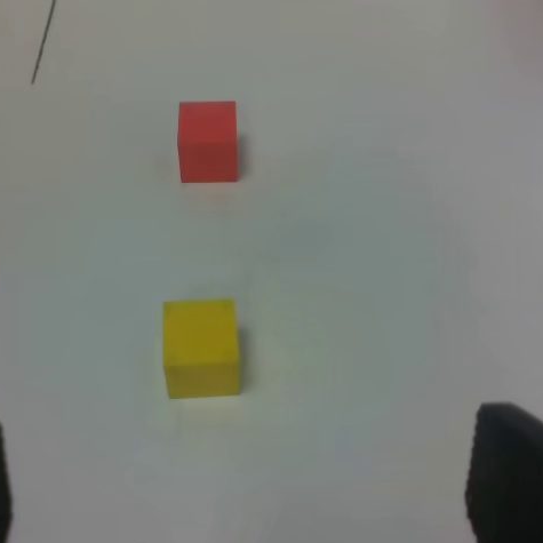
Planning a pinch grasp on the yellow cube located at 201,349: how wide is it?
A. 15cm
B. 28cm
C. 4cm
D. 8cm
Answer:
C.
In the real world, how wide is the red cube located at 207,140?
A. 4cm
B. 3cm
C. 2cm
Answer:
A.
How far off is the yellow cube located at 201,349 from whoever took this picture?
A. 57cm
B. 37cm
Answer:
B.
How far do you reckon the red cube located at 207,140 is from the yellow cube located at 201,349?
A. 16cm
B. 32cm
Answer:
A.
